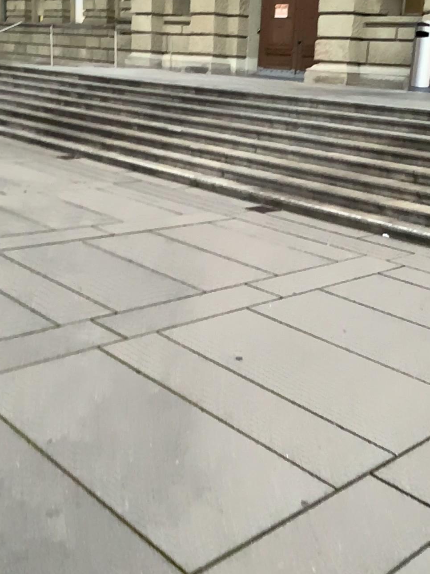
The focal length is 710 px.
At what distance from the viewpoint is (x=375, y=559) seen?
7.93 ft

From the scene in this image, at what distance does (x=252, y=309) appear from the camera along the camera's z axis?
4.77m

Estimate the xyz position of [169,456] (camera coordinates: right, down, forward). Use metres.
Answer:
(-0.19, 0.69, 2.95)

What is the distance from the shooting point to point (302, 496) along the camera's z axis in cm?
274

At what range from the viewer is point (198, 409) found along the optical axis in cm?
336

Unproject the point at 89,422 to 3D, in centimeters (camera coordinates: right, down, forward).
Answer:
(-55, 59, 317)

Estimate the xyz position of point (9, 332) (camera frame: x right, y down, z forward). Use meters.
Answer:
(-1.17, 0.26, 4.12)

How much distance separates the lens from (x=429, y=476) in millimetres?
2907

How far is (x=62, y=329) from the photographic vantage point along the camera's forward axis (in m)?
4.21

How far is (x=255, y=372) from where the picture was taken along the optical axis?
3.79 meters

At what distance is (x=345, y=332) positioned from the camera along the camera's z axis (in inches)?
175

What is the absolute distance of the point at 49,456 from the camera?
2.90 m
